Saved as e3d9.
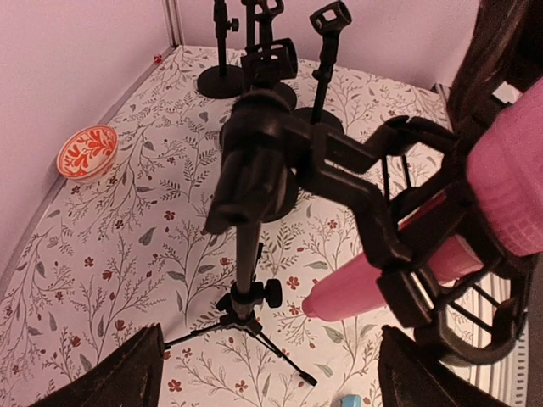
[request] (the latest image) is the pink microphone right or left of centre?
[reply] Right.
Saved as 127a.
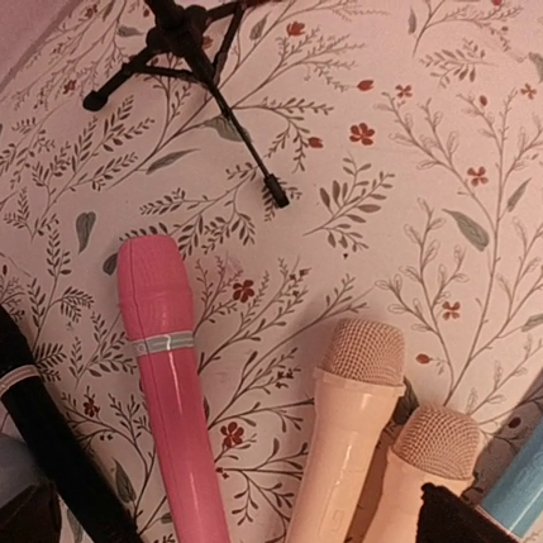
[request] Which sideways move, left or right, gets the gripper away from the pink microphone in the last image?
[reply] Right.
